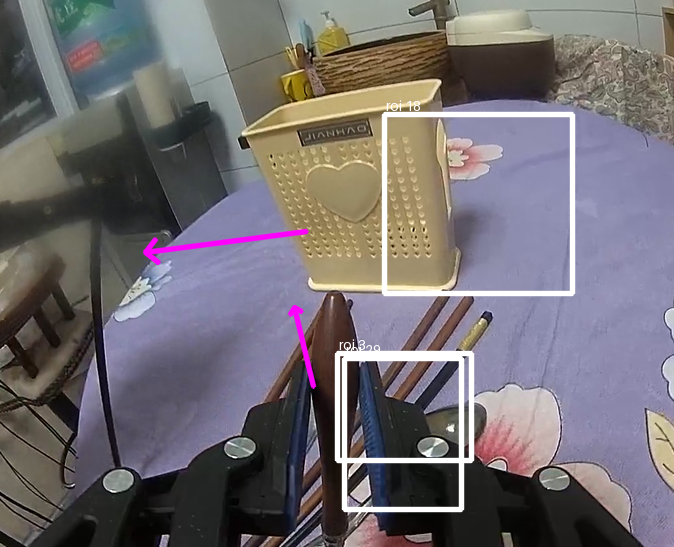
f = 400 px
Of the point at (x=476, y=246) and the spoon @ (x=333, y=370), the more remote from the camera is the point at (x=476, y=246).
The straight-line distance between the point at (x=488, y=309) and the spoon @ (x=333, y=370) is 20cm.
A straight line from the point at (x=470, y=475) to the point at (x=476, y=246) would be 30cm long.
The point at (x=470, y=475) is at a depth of 7cm.
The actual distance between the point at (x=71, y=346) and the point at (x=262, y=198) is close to 46cm.
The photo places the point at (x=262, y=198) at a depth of 57cm.
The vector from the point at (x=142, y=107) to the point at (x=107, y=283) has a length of 60cm.
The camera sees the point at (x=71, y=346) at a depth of 62cm.
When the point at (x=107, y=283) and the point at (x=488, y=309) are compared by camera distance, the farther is the point at (x=107, y=283).
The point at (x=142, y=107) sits 87cm from the camera.
